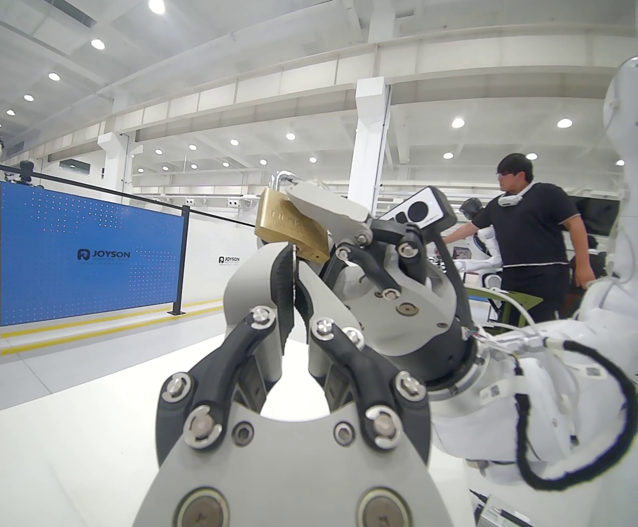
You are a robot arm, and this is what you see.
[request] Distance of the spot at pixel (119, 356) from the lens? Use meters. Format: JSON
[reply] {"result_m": 1.53}
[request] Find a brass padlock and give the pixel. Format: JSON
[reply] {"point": [291, 226]}
